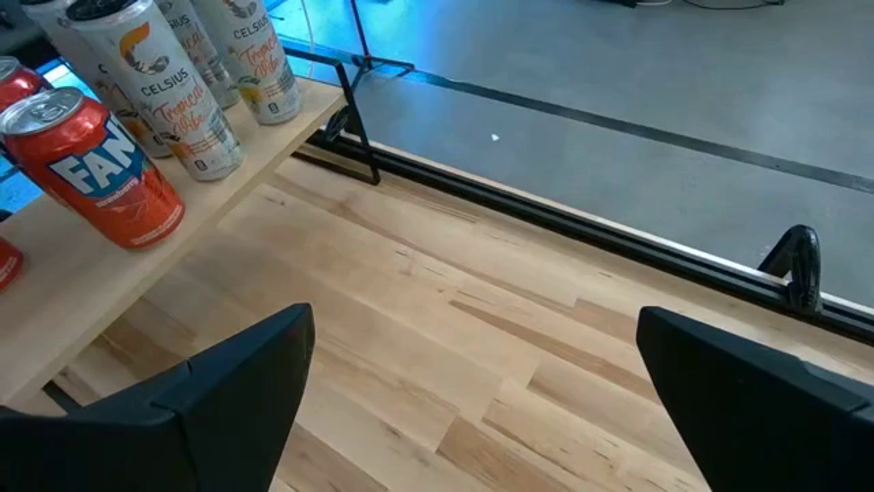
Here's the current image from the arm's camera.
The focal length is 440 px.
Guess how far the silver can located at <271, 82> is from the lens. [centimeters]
Looks like 43.2 centimeters.

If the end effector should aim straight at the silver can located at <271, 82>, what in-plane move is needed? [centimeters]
18.3 centimeters to the left and 5.4 centimeters up.

